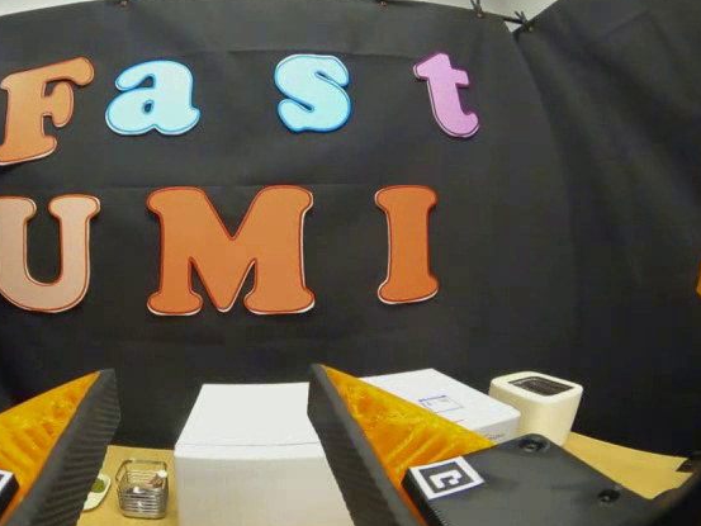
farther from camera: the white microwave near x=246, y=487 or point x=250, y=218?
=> Farther: point x=250, y=218
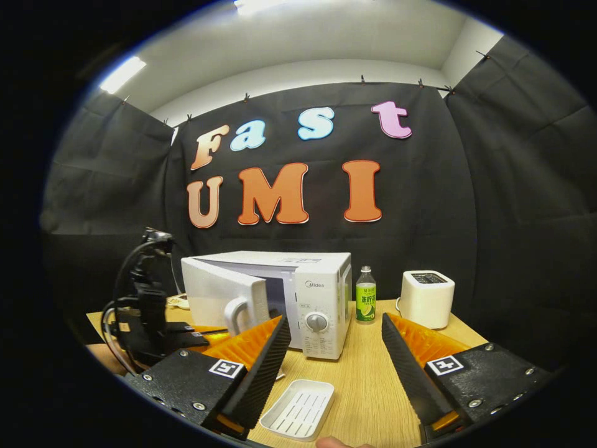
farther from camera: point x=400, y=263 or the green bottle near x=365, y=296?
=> Farther: point x=400, y=263
